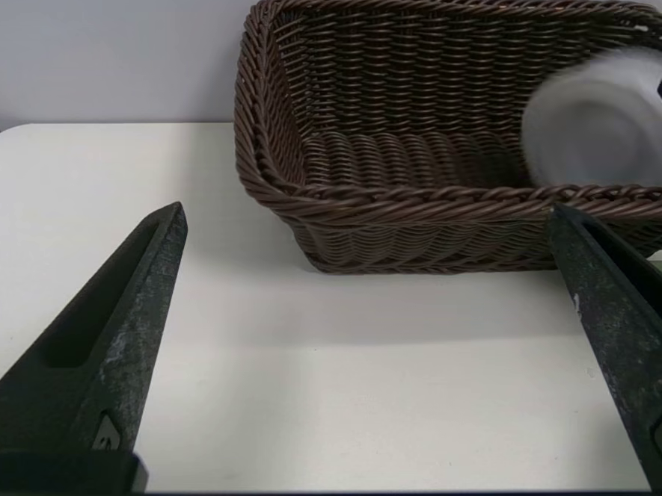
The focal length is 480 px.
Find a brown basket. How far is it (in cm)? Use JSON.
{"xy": [388, 78], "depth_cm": 35.7}
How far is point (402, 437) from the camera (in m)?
0.244
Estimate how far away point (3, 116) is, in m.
0.395
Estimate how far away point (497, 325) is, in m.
0.288
